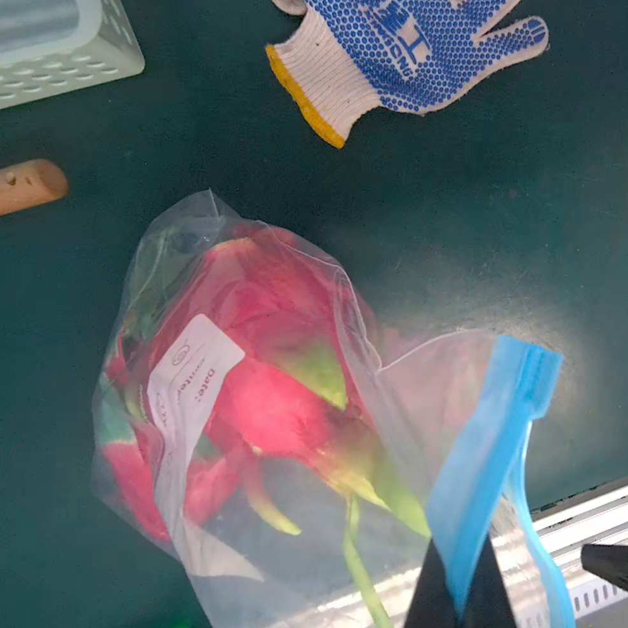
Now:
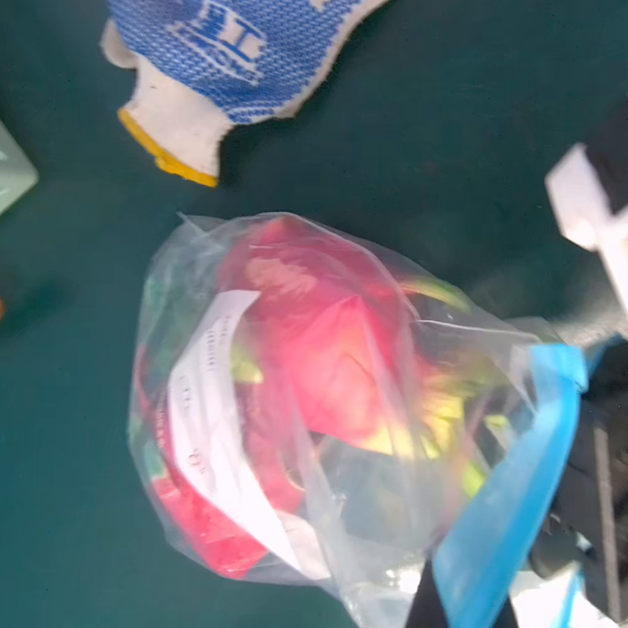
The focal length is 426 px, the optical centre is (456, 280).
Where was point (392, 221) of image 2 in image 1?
[467, 224]
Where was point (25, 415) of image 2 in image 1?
[22, 300]
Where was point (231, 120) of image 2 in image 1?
[381, 102]
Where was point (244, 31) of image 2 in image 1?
[419, 38]
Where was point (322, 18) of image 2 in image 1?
[475, 53]
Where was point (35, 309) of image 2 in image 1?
[82, 194]
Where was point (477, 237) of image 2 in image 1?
[525, 256]
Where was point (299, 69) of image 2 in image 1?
[447, 84]
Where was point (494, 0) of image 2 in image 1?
[589, 92]
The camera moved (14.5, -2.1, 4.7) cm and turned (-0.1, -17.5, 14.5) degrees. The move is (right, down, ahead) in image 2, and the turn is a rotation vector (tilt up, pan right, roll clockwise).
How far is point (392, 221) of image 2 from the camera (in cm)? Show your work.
Match in image 1: (467, 224)
Lens distortion: small
Without the rotation = (467, 224) rotated by (0.1, 17.5, -14.5) degrees = (585, 202)
Shift in x = 585 - 392 = 193 px
Pixels from centre = 585 - 456 = 129 px
Depth = (focal length * move right - pixels from centre * move ahead) / shift = (426 * 14.5 - 129 * 4.7) / 193 = (6177 - 606.3) / 193 = 5570.7 / 193 = 28.9 cm
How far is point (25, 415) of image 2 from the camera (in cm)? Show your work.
Match in image 1: (22, 300)
Lens distortion: small, but non-square pixels can throw off triangulation
Depth by eye ≈ 33.2 cm
